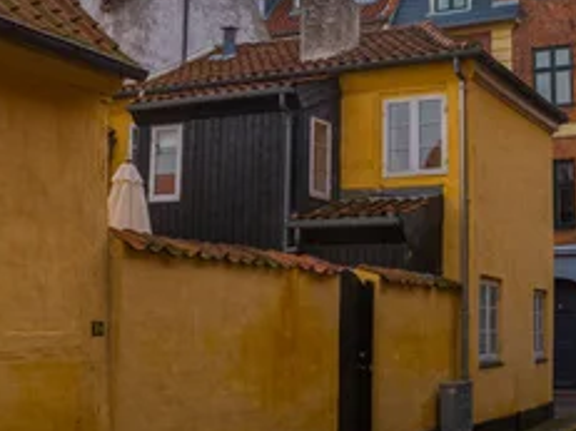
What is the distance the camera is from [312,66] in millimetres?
18338

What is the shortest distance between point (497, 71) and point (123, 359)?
1045 centimetres

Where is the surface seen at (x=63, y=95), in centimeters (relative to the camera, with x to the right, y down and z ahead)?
(-176, -95, 884)

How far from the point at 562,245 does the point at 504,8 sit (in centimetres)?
701

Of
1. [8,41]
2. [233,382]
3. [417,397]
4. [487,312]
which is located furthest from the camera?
[487,312]

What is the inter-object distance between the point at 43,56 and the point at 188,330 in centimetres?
288

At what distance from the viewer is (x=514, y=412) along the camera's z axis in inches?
721

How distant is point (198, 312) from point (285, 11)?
2784 cm

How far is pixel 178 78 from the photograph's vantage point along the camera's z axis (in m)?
19.9

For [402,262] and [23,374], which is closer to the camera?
[23,374]

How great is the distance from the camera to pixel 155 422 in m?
9.48

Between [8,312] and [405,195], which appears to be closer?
[8,312]

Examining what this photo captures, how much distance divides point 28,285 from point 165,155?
1052cm

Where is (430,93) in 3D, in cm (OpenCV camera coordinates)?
(221, -190, 1715)

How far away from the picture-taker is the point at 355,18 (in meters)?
19.4

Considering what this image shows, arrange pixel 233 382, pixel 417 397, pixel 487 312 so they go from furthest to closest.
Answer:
1. pixel 487 312
2. pixel 417 397
3. pixel 233 382

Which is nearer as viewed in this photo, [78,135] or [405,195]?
[78,135]

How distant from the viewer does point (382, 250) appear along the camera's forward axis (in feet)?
54.7

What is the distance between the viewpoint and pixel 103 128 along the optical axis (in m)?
9.18

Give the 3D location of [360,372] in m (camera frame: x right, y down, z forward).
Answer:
(0.87, 1.87, 13.45)

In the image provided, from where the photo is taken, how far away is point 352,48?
18.6 meters

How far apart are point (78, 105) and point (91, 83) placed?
21 cm

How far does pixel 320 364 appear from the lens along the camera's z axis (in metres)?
12.1
